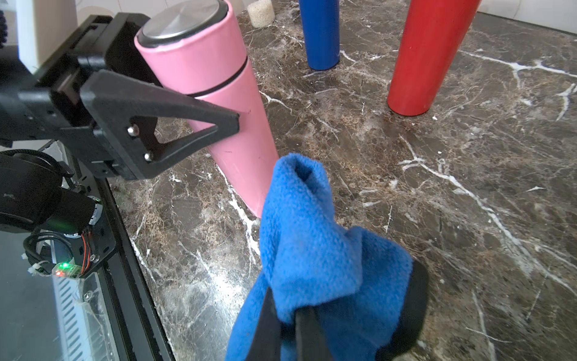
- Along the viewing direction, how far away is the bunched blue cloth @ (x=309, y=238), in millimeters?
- About 75 mm.
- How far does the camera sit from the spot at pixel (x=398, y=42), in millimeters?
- About 388 mm.
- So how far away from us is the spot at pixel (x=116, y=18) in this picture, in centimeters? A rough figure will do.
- Around 14 cm.
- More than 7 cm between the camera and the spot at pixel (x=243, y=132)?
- yes
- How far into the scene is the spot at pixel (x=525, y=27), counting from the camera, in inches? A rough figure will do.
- Approximately 13 in.
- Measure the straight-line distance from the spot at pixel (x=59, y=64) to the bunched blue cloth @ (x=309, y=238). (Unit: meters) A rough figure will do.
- approx 0.16 m
